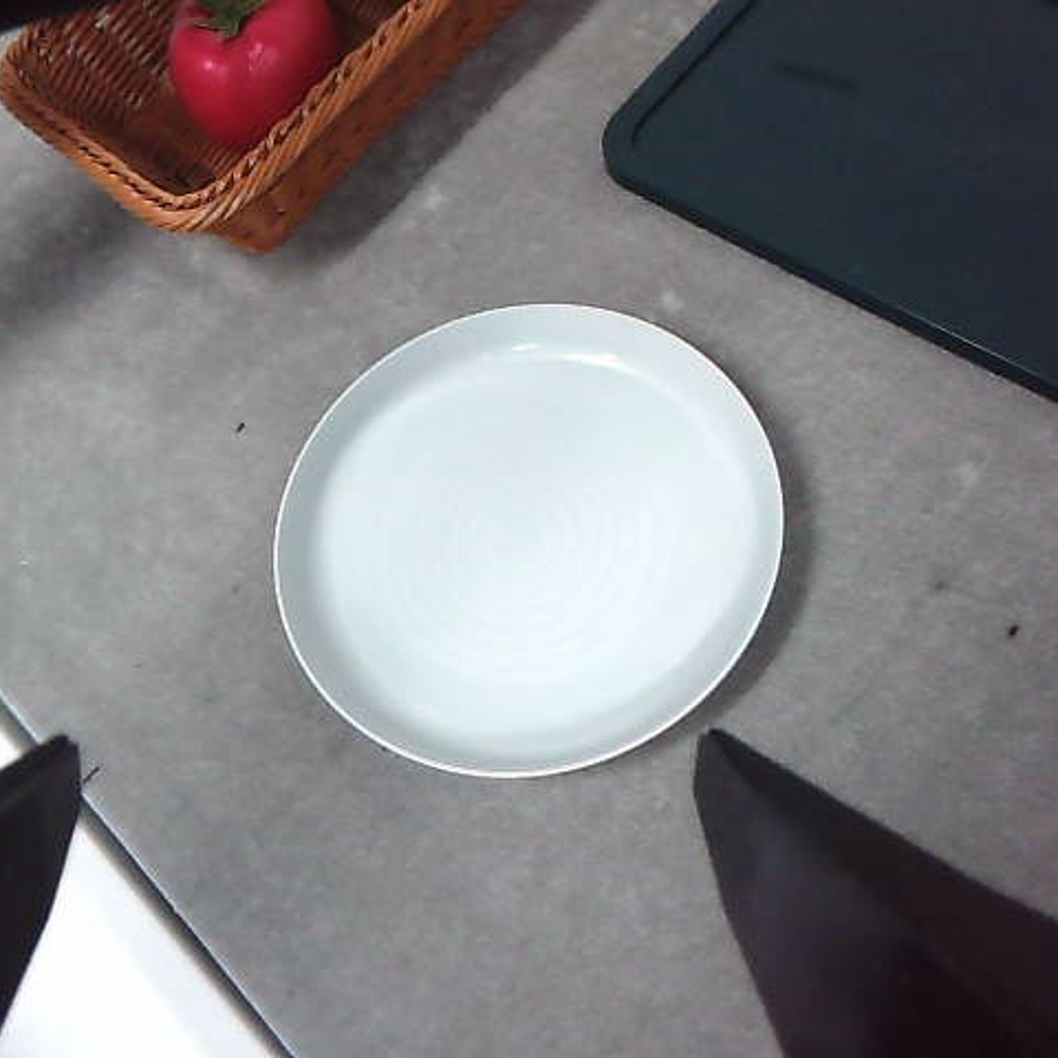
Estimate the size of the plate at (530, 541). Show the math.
True size ≈ 18.4 cm
Edges: (348, 721), (707, 362)
Size in pixels = √((707 − 348)² + (721 − 362)²) = 508 px
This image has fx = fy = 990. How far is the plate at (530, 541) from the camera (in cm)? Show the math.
Distance = focal length × true size ÷ size in pixels = 990 × 18.4 ÷ 508 = 35.9 cm
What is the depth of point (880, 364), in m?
0.359
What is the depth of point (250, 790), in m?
0.373
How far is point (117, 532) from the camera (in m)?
0.441
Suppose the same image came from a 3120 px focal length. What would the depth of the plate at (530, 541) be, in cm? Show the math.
Distance = focal length × true size ÷ size in pixels = 3120 × 18.4 ÷ 508 = 113.0 cm
